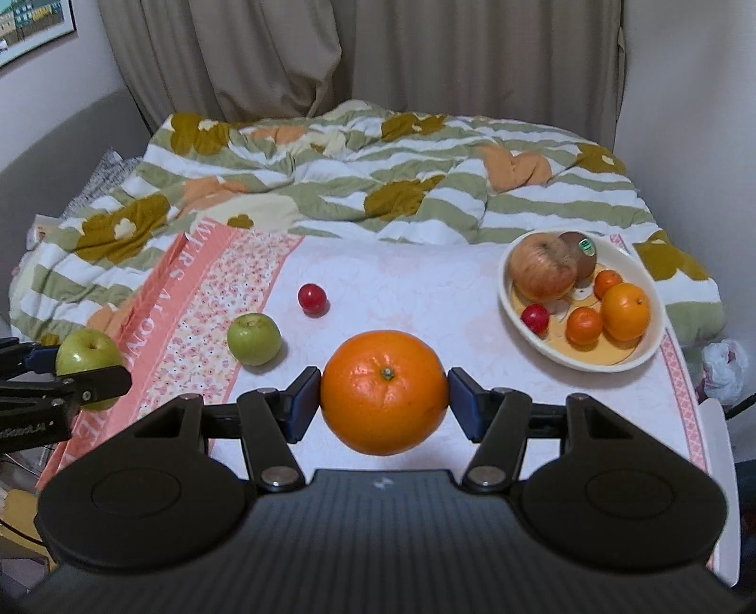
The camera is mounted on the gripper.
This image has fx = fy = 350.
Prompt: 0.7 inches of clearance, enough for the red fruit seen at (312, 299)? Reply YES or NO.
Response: NO.

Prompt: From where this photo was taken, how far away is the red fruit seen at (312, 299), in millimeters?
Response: Roughly 362 millimeters from the viewpoint.

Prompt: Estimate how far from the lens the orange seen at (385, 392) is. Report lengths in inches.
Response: I'd say 4.7 inches.

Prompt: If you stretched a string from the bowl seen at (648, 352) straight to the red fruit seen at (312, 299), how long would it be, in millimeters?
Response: About 344 millimeters apart.

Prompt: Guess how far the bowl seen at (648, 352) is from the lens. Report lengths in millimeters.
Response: It's about 261 millimeters away.

